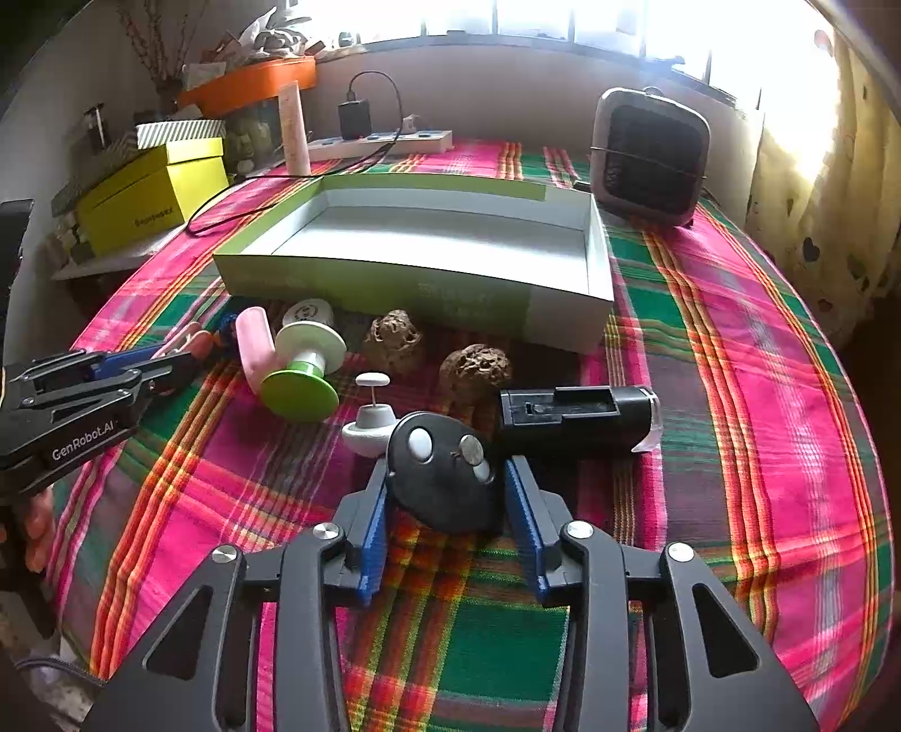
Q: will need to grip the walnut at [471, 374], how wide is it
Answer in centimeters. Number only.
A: 2.8
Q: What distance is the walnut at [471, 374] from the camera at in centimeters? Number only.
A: 13.2
